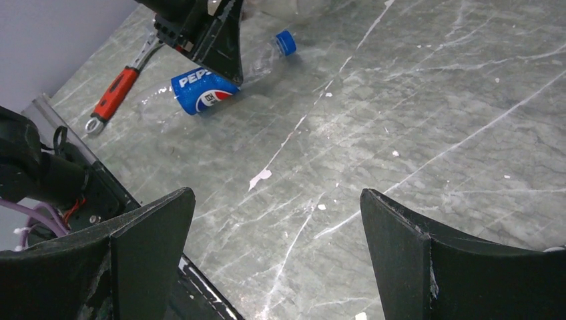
Right or left: which way to slide the gripper toward the Pepsi-blue label near (201, 88)? Answer in a sentence. With respect to the fingers, the Pepsi-blue label near (201, 88) is located on the left.
Along the line the hand is pointing, how far ahead of the fingertips does the red-handled wrench near (109, 103) lie? Answer in a sentence. The gripper's remaining advance to be level with the red-handled wrench near (109, 103) is 293 millimeters.
Horizontal alignment with the red-handled wrench near (109, 103) requires moving which way, left or right? Answer in a sentence. To reach the red-handled wrench near (109, 103), the hand has to go left.
How far must I push the gripper forward so the fingertips line up with the Pepsi-blue label near (201, 88)? Answer in a sentence. The axial distance from the jaws to the Pepsi-blue label near (201, 88) is 229 millimeters.
